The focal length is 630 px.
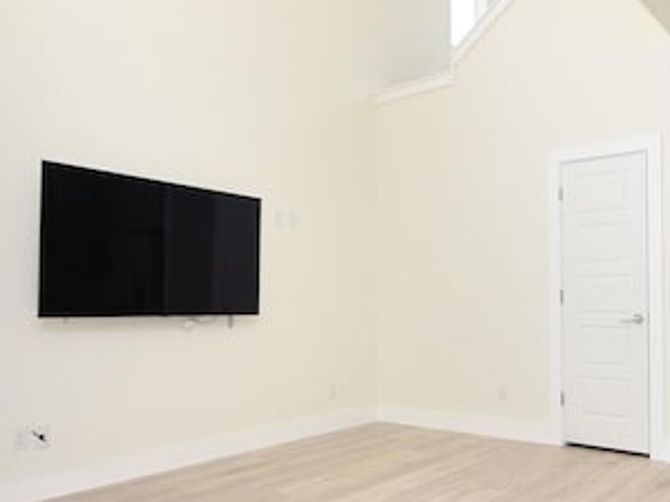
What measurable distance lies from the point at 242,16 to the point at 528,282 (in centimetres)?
289

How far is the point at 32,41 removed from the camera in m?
3.75

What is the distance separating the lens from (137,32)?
4192 mm

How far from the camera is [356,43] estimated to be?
18.6ft

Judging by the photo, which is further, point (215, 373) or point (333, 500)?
point (215, 373)

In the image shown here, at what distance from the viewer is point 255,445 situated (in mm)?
4607

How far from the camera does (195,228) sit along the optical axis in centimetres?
432

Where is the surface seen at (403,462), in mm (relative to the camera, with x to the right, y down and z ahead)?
(468, 1410, 4049)

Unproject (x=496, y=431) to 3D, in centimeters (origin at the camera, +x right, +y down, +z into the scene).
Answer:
(129, 143, 475)

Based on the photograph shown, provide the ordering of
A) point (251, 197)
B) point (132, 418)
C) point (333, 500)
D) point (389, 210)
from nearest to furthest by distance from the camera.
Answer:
point (333, 500) → point (132, 418) → point (251, 197) → point (389, 210)

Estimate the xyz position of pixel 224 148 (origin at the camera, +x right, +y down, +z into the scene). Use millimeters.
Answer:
(-745, -714, 4631)

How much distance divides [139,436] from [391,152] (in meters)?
3.14

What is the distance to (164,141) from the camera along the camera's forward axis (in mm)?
4287

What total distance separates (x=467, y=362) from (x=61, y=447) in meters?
2.93

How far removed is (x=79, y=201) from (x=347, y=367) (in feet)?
8.40

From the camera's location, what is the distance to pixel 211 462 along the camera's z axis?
14.0ft

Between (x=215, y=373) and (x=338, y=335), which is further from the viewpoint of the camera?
(x=338, y=335)

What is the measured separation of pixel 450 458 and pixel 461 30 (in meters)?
5.13

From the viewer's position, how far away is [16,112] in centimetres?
367

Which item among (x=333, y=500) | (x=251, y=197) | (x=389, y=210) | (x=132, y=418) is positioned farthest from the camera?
(x=389, y=210)

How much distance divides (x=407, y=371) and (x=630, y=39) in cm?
314

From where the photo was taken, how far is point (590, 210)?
14.3ft

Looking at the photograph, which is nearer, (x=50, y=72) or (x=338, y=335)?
(x=50, y=72)
